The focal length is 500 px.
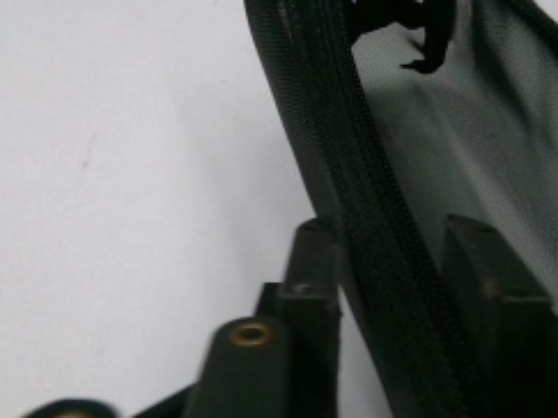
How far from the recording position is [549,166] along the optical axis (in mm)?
156

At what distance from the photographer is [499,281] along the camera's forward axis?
0.240ft

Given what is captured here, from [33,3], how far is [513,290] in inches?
8.91

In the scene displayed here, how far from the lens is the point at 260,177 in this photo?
0.17 m

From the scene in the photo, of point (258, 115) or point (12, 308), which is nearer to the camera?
point (12, 308)

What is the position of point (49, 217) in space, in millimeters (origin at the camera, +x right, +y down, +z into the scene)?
(-74, 3, 173)

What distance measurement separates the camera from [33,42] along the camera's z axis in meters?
0.21

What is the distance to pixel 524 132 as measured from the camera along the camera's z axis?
0.16 metres

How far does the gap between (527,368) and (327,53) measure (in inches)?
2.90

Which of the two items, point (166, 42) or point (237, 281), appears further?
point (166, 42)

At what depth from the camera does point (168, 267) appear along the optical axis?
0.526 ft

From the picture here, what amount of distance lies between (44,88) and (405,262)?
0.552 ft

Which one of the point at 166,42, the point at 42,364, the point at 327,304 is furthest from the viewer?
the point at 166,42

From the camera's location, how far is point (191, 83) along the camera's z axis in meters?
0.20

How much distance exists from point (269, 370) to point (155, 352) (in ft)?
0.31

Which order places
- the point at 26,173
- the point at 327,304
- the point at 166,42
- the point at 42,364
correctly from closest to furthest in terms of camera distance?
the point at 327,304 < the point at 42,364 < the point at 26,173 < the point at 166,42

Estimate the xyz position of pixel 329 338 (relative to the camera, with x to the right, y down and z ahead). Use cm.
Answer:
(0.8, 1.9, 7.3)

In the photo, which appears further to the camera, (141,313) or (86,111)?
(86,111)

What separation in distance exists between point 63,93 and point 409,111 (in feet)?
0.43

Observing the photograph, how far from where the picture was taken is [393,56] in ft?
0.63

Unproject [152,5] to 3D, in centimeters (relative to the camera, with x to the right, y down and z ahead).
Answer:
(-5.2, -8.5, 21.9)

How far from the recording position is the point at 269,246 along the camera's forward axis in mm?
161

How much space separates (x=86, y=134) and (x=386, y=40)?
117mm
